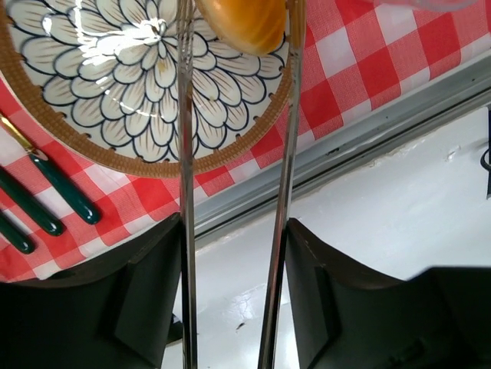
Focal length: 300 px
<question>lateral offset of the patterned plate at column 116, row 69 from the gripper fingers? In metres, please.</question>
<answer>Just about 0.093 m to the left.</answer>
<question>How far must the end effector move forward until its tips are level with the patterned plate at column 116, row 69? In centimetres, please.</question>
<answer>13.0 cm along the approach axis.</answer>
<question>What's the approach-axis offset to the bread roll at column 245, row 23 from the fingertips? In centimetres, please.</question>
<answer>The bread roll at column 245, row 23: 11.6 cm.</answer>
